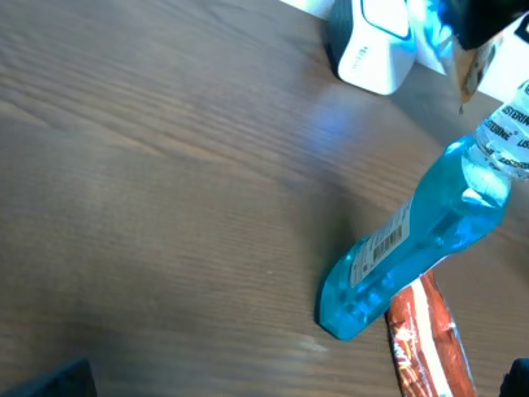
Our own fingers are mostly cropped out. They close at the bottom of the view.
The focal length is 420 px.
Prompt: How far does the TCP still need to travel forward to reach the level of the blue mouthwash bottle at <423, 234>?
A) 1.040 m
B) 0.119 m
C) 0.245 m
D) 0.505 m
Response: B) 0.119 m

Prompt: Horizontal and vertical move so the jaws point at the brown snack bar at <436, 383>?
A) 0.090 m to the left and 0.130 m up
B) 0.090 m to the right and 0.130 m down
C) 0.090 m to the left and 0.130 m down
D) 0.090 m to the right and 0.130 m up
Response: B) 0.090 m to the right and 0.130 m down

Prompt: The gripper must shift which way to line up with the blue mouthwash bottle at <423, 234>, left or right?
A) right
B) left
Response: A) right

